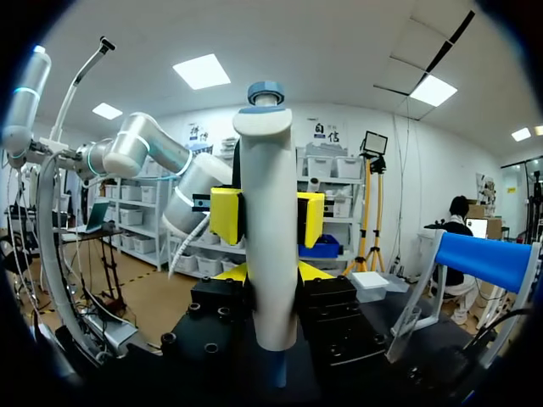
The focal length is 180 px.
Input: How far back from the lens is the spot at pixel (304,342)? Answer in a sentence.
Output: From the viewpoint of this photo, the spot at pixel (304,342) is 0.30 meters away.
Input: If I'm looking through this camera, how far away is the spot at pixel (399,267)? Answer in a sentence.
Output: The camera's distance to the spot at pixel (399,267) comes out to 2.08 meters.
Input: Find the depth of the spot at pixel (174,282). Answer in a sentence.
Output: The spot at pixel (174,282) appears at a camera distance of 1.80 meters.
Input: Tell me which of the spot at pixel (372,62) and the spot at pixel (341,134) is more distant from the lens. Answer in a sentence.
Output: Of the spot at pixel (372,62) and the spot at pixel (341,134), the more remote from the camera is the spot at pixel (341,134).
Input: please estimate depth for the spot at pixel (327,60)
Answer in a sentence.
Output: The camera sees the spot at pixel (327,60) at a depth of 1.49 meters.
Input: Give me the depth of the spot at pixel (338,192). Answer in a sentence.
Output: From the lens, the spot at pixel (338,192) is about 1.68 meters away.
